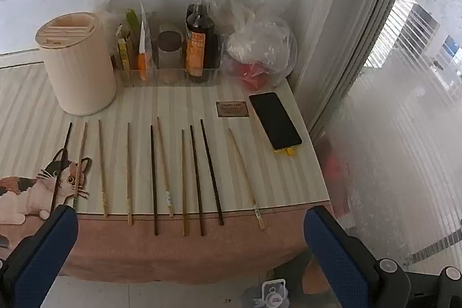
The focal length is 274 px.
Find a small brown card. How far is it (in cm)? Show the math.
Position in the image: (233, 109)
Edge pixels: (217, 109), (247, 108)
Size in pixels = √((247 − 217)² + (109 − 108)²) = 30 px
True size ≈ 7.5 cm
Depth = focal length × true size / size in pixels = 274 × 7.5 / 30 = 68.5 cm
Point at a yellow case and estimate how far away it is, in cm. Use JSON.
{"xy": [275, 120], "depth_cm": 61.4}
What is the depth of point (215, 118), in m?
0.631
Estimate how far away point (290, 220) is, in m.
0.495
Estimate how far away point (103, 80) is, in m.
0.579
